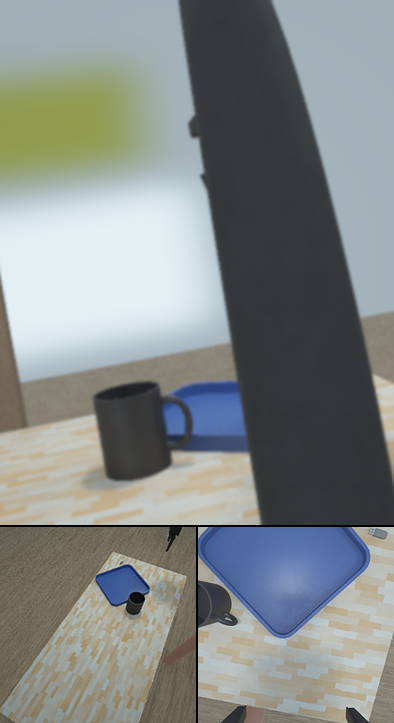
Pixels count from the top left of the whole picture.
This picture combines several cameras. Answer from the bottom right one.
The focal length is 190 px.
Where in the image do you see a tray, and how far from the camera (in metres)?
(284, 569), 0.402 metres

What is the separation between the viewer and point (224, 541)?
39.2 cm

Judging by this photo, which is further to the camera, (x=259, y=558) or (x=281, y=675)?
(x=281, y=675)

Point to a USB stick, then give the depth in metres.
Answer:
[378,533], 0.389 metres

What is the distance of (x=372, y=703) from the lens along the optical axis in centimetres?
45.2

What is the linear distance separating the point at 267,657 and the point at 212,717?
1003mm

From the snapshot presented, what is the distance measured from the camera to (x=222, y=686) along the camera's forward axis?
0.440m

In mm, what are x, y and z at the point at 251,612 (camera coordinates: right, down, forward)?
(-94, -27, 393)

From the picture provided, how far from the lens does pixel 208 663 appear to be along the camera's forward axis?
1.416 feet

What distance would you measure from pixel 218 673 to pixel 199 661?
50 millimetres

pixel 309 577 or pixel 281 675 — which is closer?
pixel 309 577

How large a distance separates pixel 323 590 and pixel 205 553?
0.869ft

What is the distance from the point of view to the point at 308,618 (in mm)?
397

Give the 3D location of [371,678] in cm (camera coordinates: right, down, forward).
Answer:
(18.0, 12.6, 44.3)

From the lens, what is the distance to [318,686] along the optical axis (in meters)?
0.444

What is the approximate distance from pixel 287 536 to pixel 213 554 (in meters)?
0.163

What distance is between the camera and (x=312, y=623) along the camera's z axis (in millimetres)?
423

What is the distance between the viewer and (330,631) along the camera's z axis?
42.6 cm
